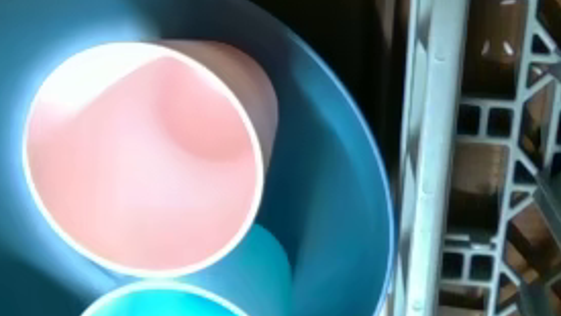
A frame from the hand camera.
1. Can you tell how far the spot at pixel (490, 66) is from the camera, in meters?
About 0.271m from the camera.
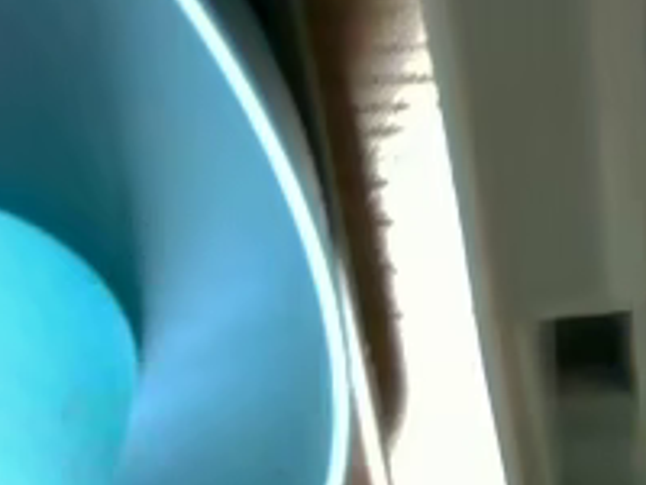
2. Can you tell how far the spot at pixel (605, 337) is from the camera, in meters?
About 0.059m from the camera.
